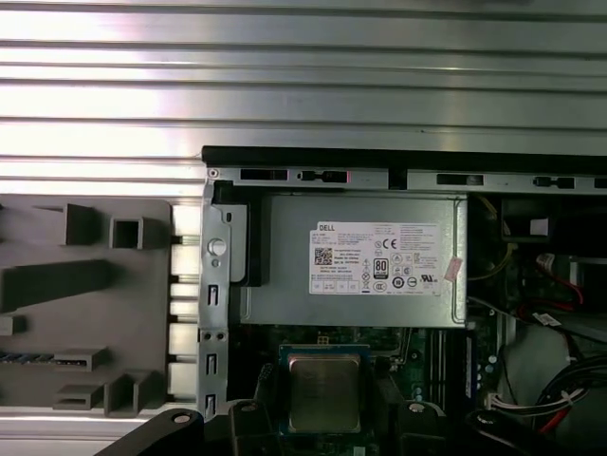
Which is the more distant of pixel 329,165 and pixel 275,56?
Pixel 275,56
What's the straight distance from pixel 111,250 over to pixel 329,165?
Approx. 10.6 inches
Guess how far pixel 516,403 is from the lens.
Approx. 13.8 inches
Checking: how far is pixel 414,176 from my camera right now?
Approx. 8.4 inches
Calculate the distance from pixel 275,56 to pixel 559,295.
Approx. 14.5 inches
Give the depth of pixel 559,295 relative to the camera.
Approx. 14.2 inches
camera to pixel 111,250 distance pls
Approx. 14.8 inches
